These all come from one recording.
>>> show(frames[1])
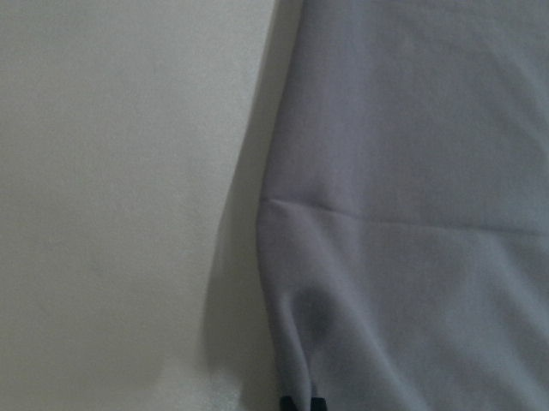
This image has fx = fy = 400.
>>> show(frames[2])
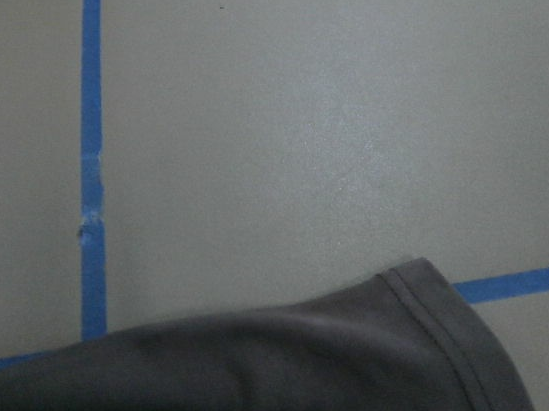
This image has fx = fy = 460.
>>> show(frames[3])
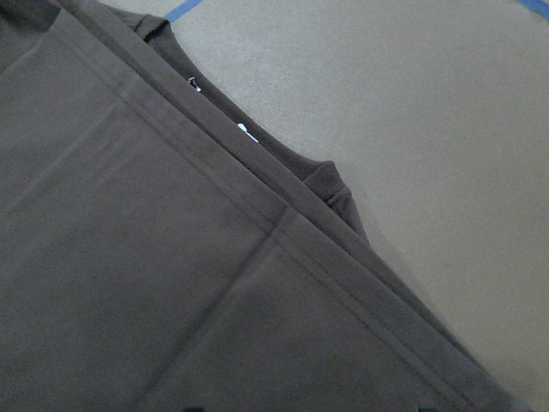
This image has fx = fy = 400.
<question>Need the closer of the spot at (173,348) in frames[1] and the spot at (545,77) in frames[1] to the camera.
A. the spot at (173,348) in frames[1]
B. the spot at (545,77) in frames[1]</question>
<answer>A</answer>
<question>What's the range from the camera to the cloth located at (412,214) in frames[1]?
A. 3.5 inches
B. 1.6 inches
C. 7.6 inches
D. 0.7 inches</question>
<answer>C</answer>
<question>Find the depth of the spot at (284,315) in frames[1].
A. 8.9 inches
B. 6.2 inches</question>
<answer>B</answer>
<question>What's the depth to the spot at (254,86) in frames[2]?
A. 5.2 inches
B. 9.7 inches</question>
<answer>B</answer>
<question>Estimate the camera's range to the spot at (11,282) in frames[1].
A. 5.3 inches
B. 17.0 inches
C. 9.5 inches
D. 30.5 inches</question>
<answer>A</answer>
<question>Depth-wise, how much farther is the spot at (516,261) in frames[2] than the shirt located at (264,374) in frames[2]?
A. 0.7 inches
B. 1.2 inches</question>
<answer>B</answer>
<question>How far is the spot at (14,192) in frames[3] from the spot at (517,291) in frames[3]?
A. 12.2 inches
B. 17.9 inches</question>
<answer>A</answer>
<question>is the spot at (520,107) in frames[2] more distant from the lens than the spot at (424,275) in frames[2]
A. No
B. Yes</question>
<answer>B</answer>
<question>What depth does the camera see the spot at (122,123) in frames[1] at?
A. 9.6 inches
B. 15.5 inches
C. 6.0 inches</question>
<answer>C</answer>
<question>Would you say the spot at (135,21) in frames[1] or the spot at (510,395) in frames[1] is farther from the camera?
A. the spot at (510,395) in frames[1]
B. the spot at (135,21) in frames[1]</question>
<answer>A</answer>
